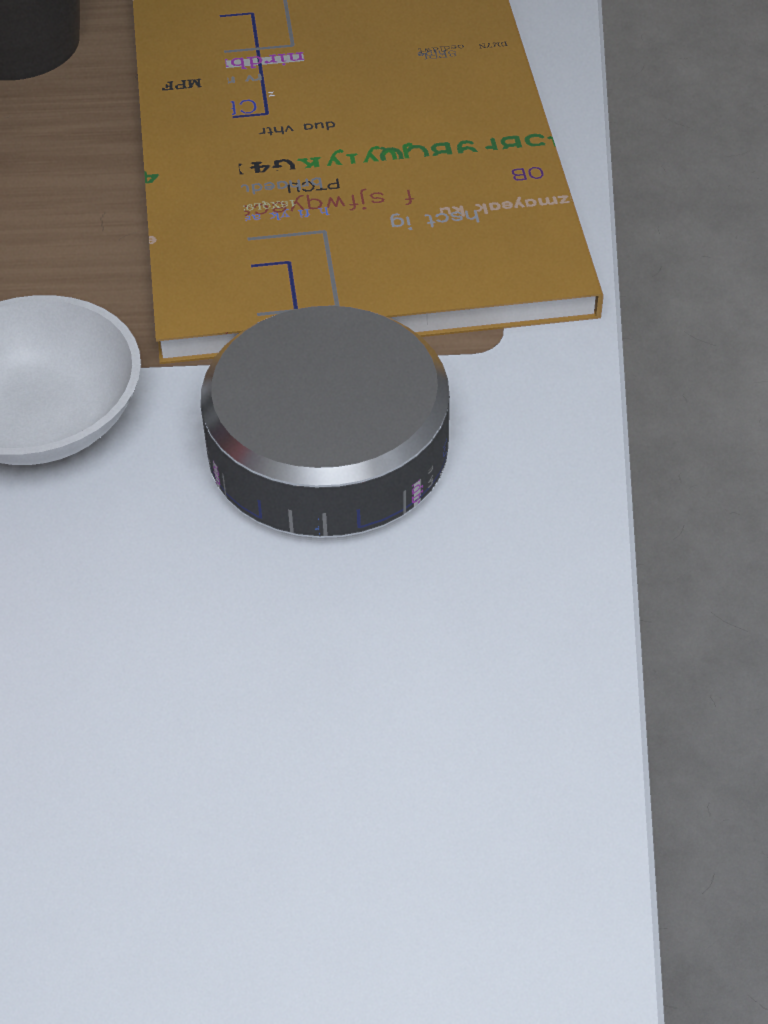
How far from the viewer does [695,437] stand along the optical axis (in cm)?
149.7

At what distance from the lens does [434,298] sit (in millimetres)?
634

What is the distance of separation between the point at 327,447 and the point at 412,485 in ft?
0.11

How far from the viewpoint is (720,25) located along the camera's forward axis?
6.237ft

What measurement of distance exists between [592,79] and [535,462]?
0.23m

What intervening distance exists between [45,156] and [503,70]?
0.649ft

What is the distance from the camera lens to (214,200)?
0.67 meters

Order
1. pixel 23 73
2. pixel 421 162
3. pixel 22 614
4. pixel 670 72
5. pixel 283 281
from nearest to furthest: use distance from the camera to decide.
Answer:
pixel 22 614, pixel 283 281, pixel 421 162, pixel 23 73, pixel 670 72

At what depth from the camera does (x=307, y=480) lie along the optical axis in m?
0.55

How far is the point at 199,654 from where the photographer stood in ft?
1.79

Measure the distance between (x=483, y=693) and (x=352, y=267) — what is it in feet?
0.63

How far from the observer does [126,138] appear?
71.9 cm

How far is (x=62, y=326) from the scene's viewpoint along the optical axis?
2.043ft

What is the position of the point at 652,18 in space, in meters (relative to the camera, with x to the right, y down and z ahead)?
(0.303, -0.557, 1.912)

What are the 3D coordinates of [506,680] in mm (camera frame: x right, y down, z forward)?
(39, 54, 538)

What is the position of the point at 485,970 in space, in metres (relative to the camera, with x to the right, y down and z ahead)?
(0.028, 0.128, 0.475)

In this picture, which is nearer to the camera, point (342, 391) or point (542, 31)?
point (342, 391)

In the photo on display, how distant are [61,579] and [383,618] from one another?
0.11 m

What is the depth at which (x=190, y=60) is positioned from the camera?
28.86 inches

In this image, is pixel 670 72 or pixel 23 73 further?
pixel 670 72

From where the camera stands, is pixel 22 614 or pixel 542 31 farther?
pixel 542 31

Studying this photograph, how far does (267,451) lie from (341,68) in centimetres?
24.3

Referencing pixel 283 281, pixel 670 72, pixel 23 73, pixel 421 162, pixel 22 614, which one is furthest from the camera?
pixel 670 72
